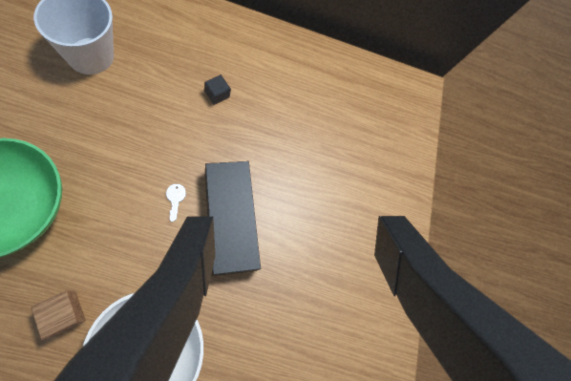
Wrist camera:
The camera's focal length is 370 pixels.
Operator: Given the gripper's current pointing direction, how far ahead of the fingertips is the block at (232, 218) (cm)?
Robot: 26.2 centimetres
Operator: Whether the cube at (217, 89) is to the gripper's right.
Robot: no
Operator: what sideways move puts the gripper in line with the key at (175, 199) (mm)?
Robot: left by 123 millimetres
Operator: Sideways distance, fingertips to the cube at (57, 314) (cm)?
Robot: left by 21.6 centimetres
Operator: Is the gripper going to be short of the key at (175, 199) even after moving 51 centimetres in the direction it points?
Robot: no
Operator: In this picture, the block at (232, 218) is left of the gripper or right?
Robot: left
